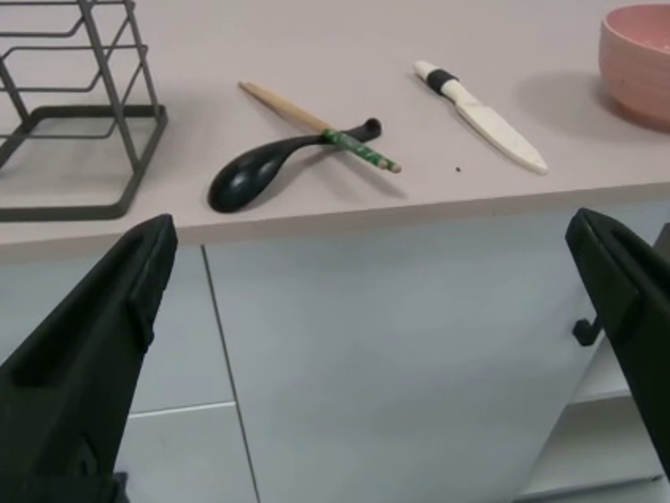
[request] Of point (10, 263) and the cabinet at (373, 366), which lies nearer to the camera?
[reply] point (10, 263)
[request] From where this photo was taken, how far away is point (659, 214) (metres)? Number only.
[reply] 0.432
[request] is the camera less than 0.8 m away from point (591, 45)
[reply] Yes
